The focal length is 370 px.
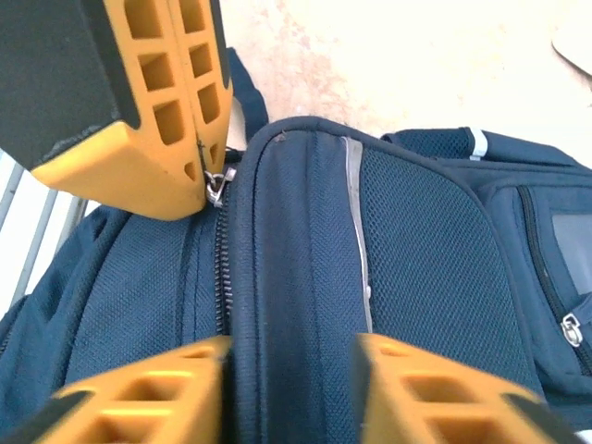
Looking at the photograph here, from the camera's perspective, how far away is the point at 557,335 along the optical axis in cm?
18.8

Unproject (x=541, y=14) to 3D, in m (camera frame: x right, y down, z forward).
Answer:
(0.291, -0.241, 0.425)

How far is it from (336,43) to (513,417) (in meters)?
0.372

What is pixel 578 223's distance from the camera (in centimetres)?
22.9

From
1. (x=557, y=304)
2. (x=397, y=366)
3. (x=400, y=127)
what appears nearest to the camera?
(x=397, y=366)

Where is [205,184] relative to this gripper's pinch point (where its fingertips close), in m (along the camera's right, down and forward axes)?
(-0.026, -0.044, 0.013)

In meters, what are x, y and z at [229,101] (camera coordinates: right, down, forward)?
(-0.020, -0.038, 0.116)

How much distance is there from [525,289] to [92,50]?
8.45 inches

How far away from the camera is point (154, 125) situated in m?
0.082

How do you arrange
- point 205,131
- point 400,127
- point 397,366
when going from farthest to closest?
point 400,127
point 205,131
point 397,366

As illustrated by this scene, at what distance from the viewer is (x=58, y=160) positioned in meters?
0.081

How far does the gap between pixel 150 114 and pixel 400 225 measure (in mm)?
94

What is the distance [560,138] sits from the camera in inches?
14.00

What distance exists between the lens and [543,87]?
14.94 inches

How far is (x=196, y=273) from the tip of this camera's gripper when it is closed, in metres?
0.035

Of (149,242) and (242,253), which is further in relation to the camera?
(149,242)

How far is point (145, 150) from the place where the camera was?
0.080m

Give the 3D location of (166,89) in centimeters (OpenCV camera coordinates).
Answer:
(-3.0, -3.1, 8.6)

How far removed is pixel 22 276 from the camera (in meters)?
0.244

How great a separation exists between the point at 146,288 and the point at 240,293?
34 mm

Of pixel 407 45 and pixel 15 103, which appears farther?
pixel 407 45

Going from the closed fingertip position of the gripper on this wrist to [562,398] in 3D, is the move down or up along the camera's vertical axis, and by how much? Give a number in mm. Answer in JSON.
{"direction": "down", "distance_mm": 55}

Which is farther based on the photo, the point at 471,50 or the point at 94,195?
the point at 471,50

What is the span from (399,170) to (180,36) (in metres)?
0.092

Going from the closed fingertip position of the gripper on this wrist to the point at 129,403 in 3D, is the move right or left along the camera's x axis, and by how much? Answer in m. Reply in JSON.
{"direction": "left", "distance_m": 0.028}

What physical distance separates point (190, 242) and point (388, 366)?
0.213 ft

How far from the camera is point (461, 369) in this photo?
0.234 ft
